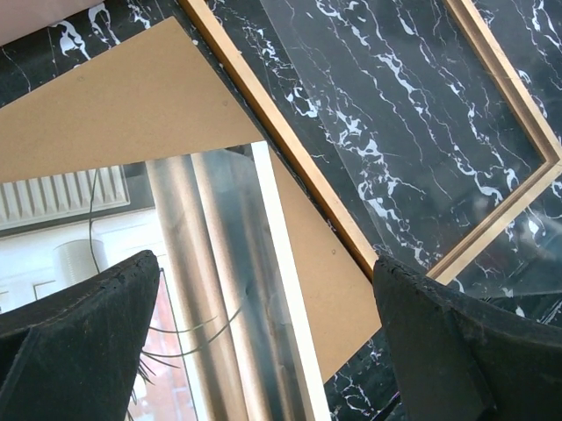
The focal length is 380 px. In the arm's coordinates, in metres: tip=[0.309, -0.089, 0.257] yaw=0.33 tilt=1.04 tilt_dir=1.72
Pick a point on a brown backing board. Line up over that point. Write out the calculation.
Brown backing board: at (141, 105)
Where the gripper would land: (198, 262)
Offset right in the image: about -0.060 m
Offset up in the image: about 0.154 m
Image right, in the arm's axes = (cos(yaw), sin(yaw)) = (cos(0.33), sin(0.33)) = (0.946, 0.324)
Image up, in the arm's axes = (-sin(yaw), cos(yaw)) = (-0.324, 0.946)
Move = offset right * image right + offset up * image up = -0.060 * (0.946, 0.324) + 0.154 * (-0.324, 0.946) = (-0.107, 0.126) m
Goal = tip + move = (0.309, -0.089) + (-0.107, 0.126) = (0.202, 0.037) m
Length of the move = sqrt((-0.107)^2 + 0.126^2) = 0.165 m
Lined up to begin with (within 0.02 m)? 0.165 >= 0.02, so no
